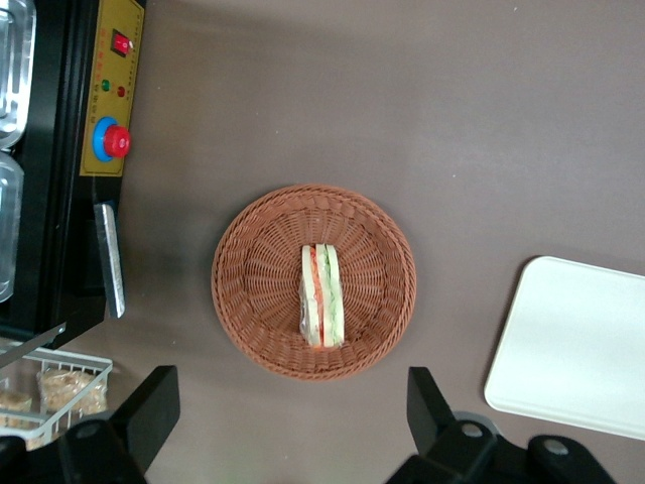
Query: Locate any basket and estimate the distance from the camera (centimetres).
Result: (247, 304), 60.8 cm
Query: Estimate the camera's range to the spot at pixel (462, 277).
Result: 60.4 cm.
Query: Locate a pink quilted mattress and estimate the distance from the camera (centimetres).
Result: Not visible.
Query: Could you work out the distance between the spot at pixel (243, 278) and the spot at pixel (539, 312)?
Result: 46.3 cm.
